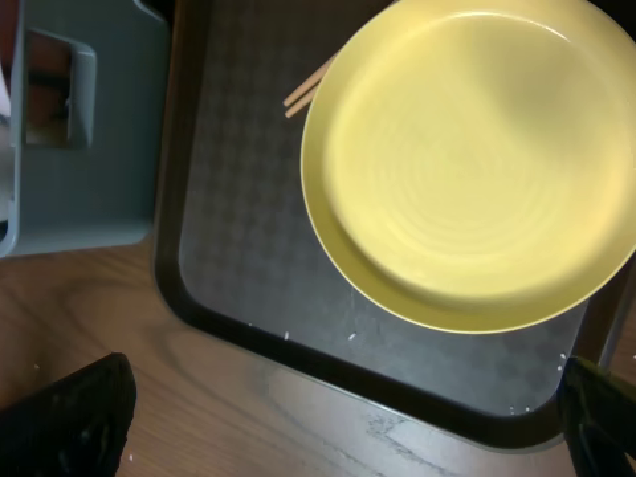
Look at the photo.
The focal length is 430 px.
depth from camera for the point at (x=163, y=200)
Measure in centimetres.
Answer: 31.7
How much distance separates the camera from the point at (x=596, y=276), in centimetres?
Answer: 20.8
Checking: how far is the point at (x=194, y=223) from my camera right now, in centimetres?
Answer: 32.0
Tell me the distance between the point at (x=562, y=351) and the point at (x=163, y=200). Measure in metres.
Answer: 0.278
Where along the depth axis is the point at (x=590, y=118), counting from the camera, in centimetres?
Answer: 21.4
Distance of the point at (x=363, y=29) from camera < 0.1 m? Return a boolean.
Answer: False
